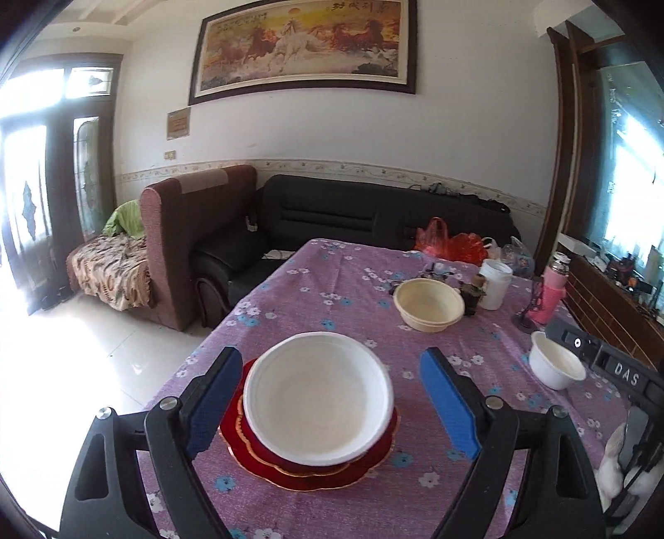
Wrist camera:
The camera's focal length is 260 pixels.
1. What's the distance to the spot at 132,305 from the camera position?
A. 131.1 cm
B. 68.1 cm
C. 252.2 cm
A
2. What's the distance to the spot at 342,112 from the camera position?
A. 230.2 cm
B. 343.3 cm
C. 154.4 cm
C
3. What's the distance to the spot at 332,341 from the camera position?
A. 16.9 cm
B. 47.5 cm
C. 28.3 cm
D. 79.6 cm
C
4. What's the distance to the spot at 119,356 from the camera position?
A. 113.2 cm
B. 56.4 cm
A
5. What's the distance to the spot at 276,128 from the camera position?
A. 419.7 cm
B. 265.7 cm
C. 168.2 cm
C
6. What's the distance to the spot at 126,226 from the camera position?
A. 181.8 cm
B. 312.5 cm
A
